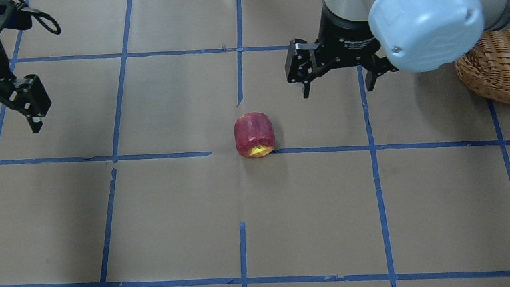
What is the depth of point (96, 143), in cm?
90.9
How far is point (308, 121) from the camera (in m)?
0.90
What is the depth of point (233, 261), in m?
0.80
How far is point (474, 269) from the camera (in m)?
0.77
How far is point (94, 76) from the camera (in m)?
0.98
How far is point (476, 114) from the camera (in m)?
0.89
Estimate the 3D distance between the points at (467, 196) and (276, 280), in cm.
37.4
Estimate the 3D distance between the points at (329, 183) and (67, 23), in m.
0.67
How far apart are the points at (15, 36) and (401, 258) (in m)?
0.92
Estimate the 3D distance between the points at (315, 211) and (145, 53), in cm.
48.7
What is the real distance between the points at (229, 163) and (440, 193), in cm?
38.1
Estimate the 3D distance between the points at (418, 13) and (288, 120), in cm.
55.7
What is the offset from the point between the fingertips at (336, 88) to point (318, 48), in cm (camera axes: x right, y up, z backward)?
-4.4, 3.6, 9.3
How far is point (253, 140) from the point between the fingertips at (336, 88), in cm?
19.8
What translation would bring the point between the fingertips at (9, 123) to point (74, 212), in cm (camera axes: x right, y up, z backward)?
4.9, -15.1, -14.9
